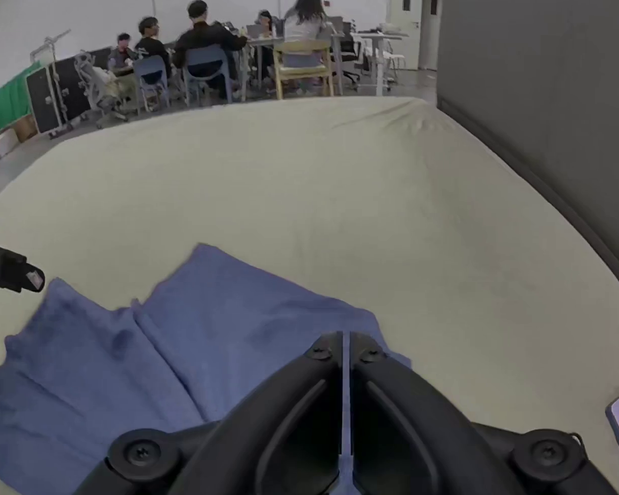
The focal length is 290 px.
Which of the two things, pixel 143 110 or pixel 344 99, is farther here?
pixel 143 110

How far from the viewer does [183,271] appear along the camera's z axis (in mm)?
413

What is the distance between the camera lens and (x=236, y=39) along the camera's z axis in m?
2.352

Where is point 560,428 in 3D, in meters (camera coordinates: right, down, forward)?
(0.245, 0.198, 0.180)

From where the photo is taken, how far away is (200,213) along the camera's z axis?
529mm

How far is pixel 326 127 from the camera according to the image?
82.8 centimetres

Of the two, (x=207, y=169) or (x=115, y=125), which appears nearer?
(x=207, y=169)

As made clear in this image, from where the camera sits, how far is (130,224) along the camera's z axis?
1.713 feet

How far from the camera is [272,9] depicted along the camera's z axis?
4122 mm

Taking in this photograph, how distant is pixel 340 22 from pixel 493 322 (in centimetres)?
382.6

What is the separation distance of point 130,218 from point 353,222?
1.504ft

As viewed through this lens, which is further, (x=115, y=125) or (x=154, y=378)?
(x=115, y=125)

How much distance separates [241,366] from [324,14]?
2818 mm

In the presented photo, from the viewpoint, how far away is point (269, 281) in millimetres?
386

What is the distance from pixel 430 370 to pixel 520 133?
0.617 metres

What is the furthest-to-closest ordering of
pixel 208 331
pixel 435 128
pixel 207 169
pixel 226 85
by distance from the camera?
pixel 226 85, pixel 435 128, pixel 207 169, pixel 208 331

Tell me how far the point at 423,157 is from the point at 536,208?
29.5 cm

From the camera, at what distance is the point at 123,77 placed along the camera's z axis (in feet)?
9.905

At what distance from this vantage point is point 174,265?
0.428 meters

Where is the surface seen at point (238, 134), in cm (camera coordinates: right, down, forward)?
(-23.2, -34.9, 84.7)

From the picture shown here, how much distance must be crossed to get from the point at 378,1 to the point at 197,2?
3.894 metres

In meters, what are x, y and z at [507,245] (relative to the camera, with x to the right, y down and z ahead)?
(0.312, 0.004, 0.385)

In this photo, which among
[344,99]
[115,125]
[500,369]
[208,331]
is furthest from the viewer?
[115,125]
